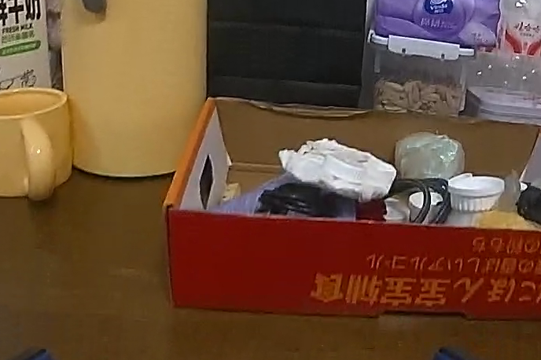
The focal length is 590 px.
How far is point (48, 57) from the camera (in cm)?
61.4
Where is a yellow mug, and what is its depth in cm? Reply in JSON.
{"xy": [18, 130], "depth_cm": 47.2}
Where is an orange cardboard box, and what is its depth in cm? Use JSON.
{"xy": [228, 262], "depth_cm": 34.9}
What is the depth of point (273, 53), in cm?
64.1
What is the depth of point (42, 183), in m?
0.462
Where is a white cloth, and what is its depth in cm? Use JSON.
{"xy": [328, 166], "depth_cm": 39.5}
